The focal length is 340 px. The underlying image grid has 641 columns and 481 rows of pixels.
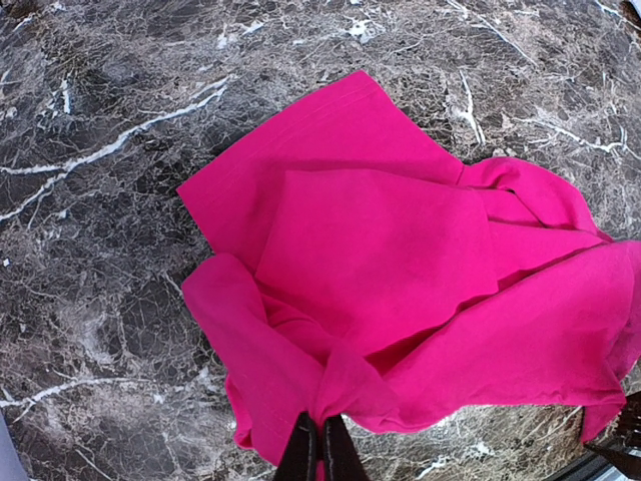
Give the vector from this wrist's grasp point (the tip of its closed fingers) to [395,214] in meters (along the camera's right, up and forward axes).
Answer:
(0.049, 0.070, 0.115)

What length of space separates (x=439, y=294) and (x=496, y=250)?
6.7 centimetres

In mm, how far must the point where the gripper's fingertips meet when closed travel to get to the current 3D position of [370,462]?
185

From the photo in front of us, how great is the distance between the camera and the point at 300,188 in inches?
8.18

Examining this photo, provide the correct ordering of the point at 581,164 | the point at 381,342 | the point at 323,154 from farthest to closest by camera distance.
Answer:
1. the point at 581,164
2. the point at 323,154
3. the point at 381,342

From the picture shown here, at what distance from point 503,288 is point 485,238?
0.171 feet

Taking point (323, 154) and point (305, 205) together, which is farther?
point (323, 154)

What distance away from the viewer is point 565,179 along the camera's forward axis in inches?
10.30

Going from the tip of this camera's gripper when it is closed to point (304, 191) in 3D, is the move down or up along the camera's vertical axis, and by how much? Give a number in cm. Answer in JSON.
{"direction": "up", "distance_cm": 8.4}

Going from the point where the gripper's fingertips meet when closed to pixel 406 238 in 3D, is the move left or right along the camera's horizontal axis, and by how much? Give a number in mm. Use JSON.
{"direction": "right", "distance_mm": 55}

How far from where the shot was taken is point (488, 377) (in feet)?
0.734

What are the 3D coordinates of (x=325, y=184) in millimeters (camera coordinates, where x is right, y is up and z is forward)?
(8, 35, 208)

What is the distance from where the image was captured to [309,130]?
0.241 m

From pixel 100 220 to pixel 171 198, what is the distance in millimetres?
61

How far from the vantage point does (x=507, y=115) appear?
261mm

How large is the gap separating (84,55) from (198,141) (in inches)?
6.22

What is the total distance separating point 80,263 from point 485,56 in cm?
39.4

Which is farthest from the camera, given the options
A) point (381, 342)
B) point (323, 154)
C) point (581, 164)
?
point (581, 164)

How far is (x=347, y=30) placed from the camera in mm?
254

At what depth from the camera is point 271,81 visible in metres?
0.245

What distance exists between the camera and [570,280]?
0.224m

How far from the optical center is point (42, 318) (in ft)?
0.710

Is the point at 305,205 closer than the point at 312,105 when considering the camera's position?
Yes

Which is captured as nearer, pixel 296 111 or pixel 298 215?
pixel 298 215

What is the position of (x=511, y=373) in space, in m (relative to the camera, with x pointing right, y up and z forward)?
(0.159, -0.105, 0.228)

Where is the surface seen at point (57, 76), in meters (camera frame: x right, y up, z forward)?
(-0.235, 0.152, 0.231)

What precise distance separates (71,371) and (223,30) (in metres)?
0.307
